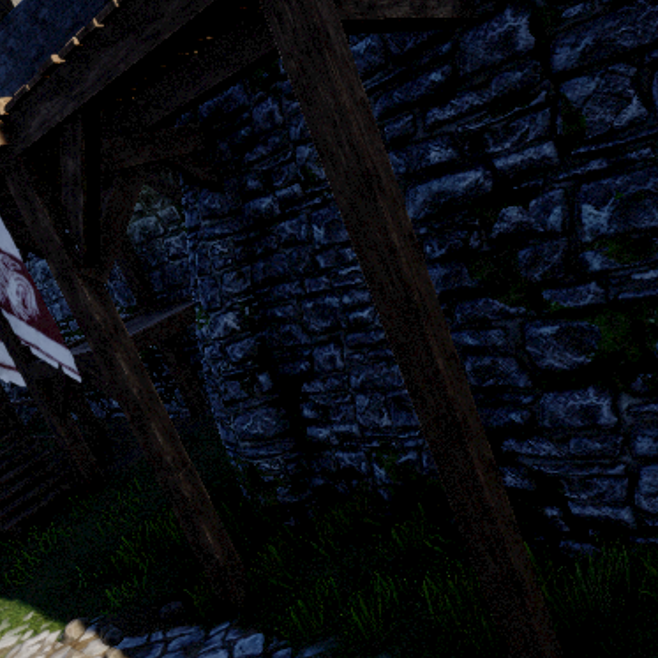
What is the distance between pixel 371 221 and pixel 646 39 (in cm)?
276

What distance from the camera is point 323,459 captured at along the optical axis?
776cm

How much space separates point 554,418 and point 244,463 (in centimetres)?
468

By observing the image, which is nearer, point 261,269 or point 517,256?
point 517,256

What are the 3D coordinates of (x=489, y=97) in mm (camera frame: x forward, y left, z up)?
(4904, -1487, 2129)

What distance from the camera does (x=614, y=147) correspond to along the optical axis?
437 cm

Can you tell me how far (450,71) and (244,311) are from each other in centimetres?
410

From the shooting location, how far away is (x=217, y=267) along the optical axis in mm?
7711

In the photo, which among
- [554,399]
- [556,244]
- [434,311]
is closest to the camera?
[434,311]

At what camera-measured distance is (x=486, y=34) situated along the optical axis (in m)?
4.74

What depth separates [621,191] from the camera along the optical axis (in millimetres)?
4389

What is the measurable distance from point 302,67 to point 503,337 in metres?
3.29

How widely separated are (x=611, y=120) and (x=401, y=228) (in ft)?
7.59

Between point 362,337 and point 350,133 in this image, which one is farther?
point 362,337

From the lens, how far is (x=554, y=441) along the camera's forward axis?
5346 mm

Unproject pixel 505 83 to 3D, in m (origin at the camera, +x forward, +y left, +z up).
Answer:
(4.77, -1.60, 2.21)

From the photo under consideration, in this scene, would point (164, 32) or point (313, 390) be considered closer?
point (164, 32)

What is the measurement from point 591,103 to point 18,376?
26.9 feet

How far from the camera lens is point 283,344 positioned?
25.4ft

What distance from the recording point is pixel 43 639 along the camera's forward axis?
26.3 feet

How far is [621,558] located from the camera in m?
5.19

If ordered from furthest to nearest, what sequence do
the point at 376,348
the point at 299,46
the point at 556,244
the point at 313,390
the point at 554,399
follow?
1. the point at 313,390
2. the point at 376,348
3. the point at 554,399
4. the point at 556,244
5. the point at 299,46

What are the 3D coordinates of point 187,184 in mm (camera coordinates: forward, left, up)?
(7766, 1835, 1968)
